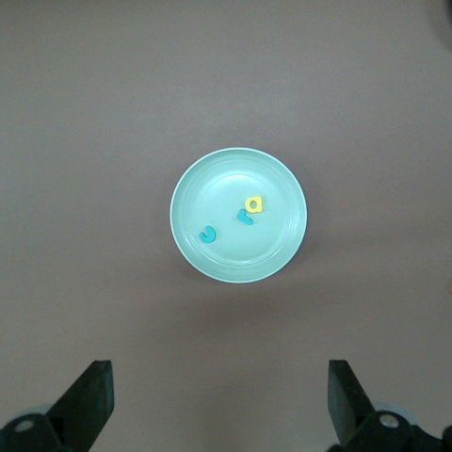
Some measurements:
**Question:** Tell me how much farther the gripper must advance to line up with the green plate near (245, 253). Tell me briefly.
**Answer:** 15.3 inches forward.

**Question:** does the tool need to go right to center on the green plate
(Y/N)
**Answer:** Y

